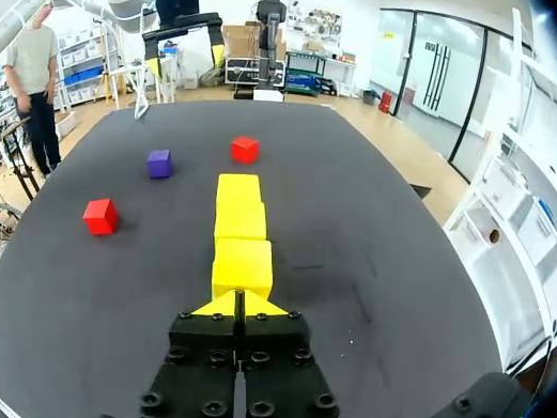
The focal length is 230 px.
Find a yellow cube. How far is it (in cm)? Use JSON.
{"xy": [243, 265], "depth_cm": 11.4}
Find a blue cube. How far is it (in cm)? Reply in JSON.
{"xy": [159, 165], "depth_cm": 29.6}
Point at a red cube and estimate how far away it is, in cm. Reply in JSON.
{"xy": [99, 217], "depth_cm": 20.9}
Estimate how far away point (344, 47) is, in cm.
336.4
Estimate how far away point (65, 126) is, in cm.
214.4
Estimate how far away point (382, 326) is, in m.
0.166
